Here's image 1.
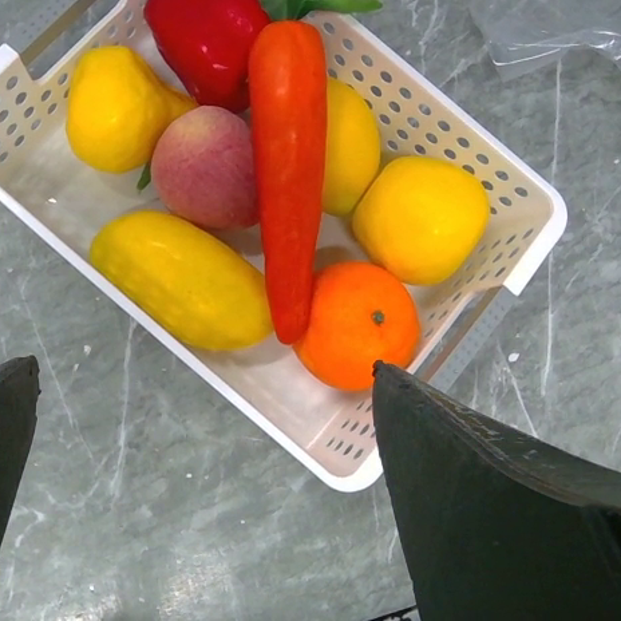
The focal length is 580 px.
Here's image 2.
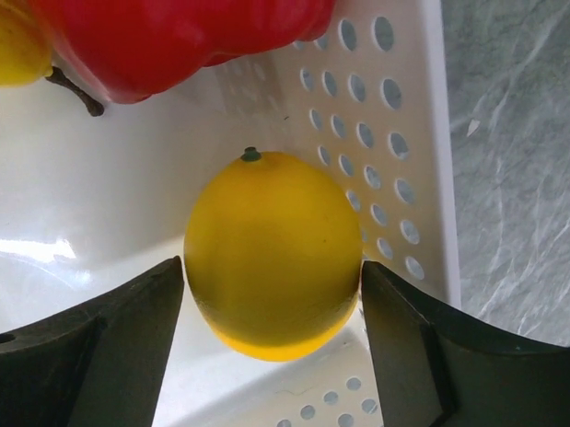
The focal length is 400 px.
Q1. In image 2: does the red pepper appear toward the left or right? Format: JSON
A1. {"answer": "left"}

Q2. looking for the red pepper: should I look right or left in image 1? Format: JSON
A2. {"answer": "left"}

